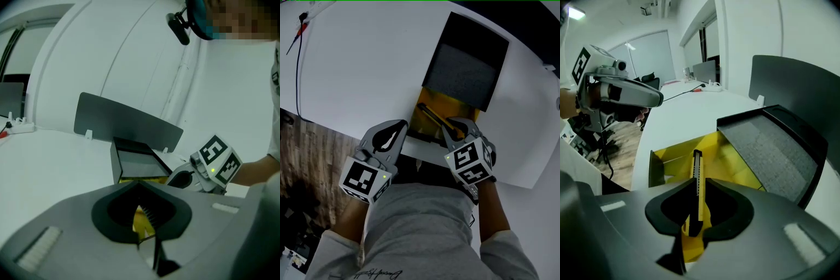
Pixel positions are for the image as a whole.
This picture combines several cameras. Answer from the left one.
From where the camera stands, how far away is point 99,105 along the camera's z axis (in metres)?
0.401

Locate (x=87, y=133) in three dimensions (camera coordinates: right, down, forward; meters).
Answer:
(-0.303, -0.036, 0.431)

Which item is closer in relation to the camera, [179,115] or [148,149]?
[148,149]

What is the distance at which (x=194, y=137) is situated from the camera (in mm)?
812

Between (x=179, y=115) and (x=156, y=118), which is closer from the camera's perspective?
(x=156, y=118)

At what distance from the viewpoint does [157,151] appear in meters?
0.696

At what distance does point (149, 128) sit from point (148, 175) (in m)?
0.374

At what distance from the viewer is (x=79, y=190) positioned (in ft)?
0.559

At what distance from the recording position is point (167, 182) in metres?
0.211

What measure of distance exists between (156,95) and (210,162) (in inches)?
25.52

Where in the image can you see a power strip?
(20, 127)

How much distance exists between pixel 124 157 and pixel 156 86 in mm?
611

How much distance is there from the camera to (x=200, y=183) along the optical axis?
0.138 meters

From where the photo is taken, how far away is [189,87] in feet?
2.300

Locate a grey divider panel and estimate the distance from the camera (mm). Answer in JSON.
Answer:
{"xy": [127, 125], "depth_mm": 508}

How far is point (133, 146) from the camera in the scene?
402 mm

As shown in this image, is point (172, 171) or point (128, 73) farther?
point (128, 73)

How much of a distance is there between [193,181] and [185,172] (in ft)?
0.127

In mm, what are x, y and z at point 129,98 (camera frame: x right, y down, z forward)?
(-77, -303, 563)
